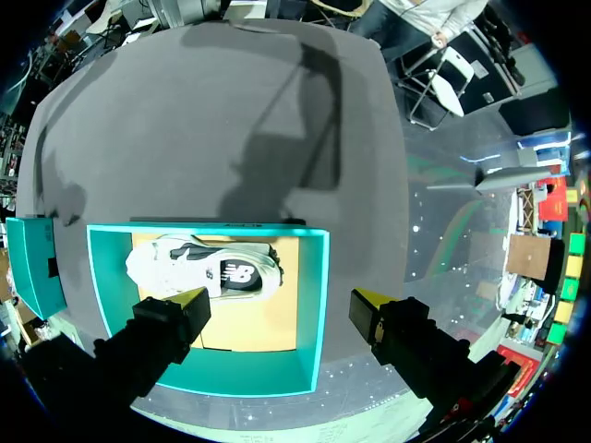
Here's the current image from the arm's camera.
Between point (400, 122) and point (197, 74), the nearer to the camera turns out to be point (197, 74).
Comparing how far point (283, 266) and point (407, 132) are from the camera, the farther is point (407, 132).
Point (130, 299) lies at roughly 0.282 metres from the camera.
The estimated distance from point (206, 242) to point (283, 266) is 0.156 metres.
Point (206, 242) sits 0.344 metres from the camera.
